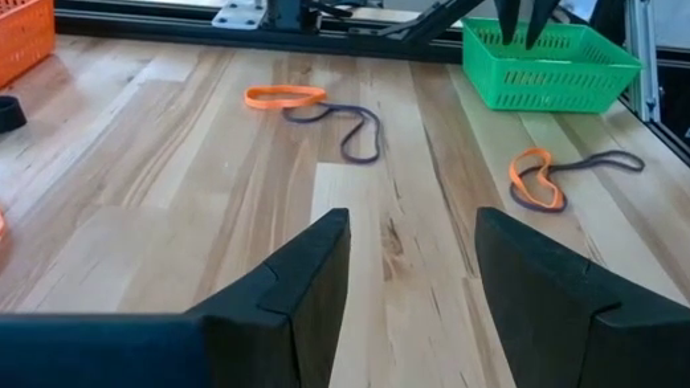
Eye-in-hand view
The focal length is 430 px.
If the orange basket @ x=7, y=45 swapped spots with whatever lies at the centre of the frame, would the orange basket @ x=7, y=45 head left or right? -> right
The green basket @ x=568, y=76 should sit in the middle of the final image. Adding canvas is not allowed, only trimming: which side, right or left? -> left
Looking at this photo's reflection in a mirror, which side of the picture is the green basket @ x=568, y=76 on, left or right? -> left
